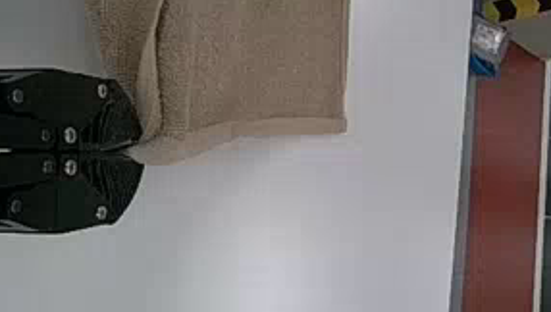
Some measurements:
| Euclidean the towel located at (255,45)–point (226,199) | 12.9 centimeters |
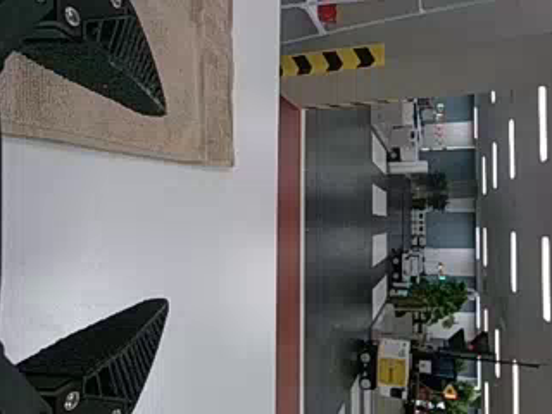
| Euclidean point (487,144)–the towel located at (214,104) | 907.0 centimeters |
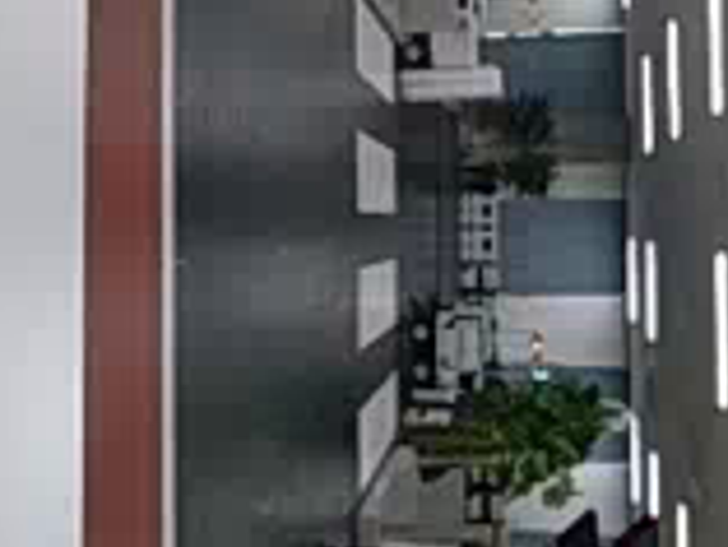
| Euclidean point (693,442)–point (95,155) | 743.5 centimeters |
